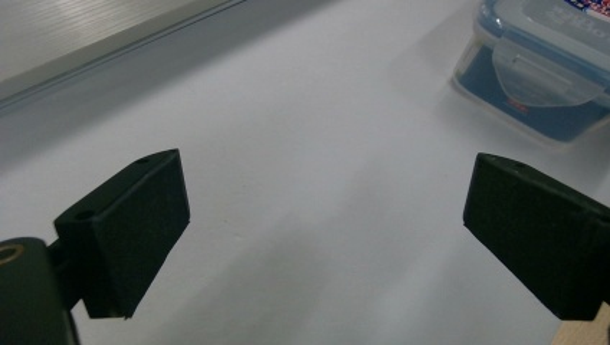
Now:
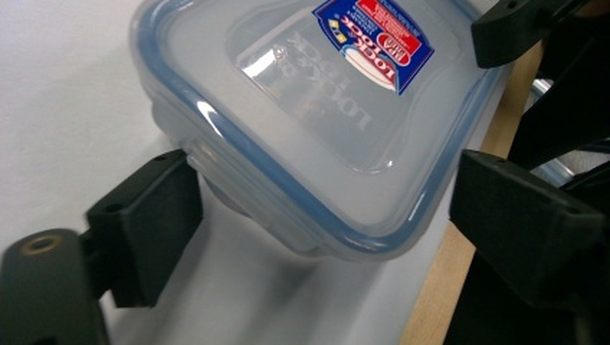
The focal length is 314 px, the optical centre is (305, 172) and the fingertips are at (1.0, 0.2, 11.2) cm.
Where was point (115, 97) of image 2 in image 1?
[330, 115]
